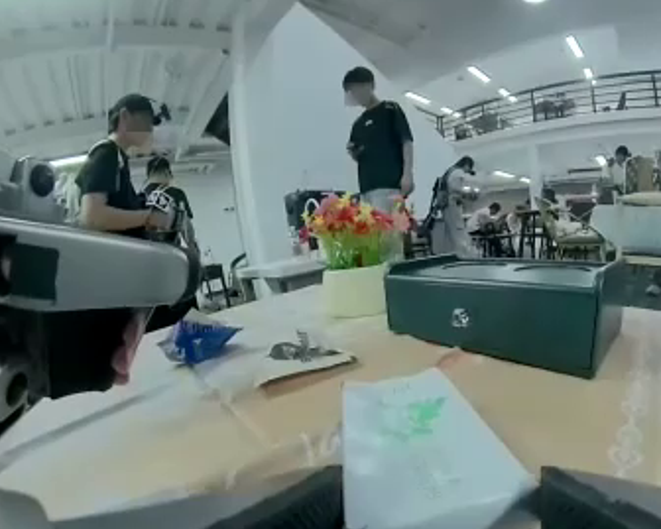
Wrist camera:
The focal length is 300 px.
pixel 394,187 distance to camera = 2.26 m.
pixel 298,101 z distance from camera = 3.02 m.
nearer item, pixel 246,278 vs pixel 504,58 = Pixel 246,278.
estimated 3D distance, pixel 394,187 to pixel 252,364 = 2.12 m.
